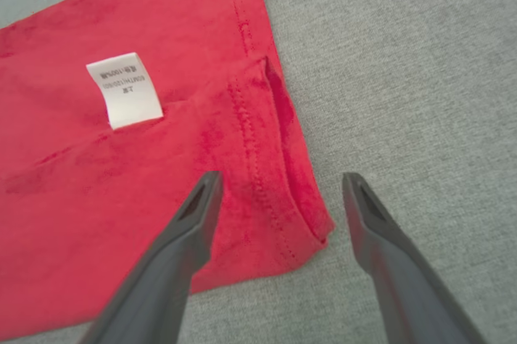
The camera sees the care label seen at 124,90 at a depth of 15 cm.
